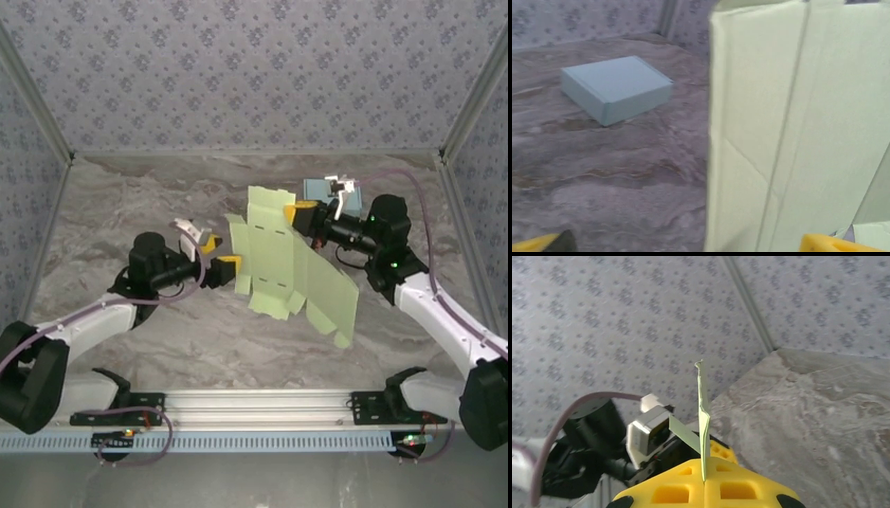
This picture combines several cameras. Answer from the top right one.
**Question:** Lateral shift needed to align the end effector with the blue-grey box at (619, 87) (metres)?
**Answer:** Maybe 0.098 metres to the left.

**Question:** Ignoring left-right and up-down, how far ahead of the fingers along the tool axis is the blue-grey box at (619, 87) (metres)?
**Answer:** I'd say 0.342 metres.

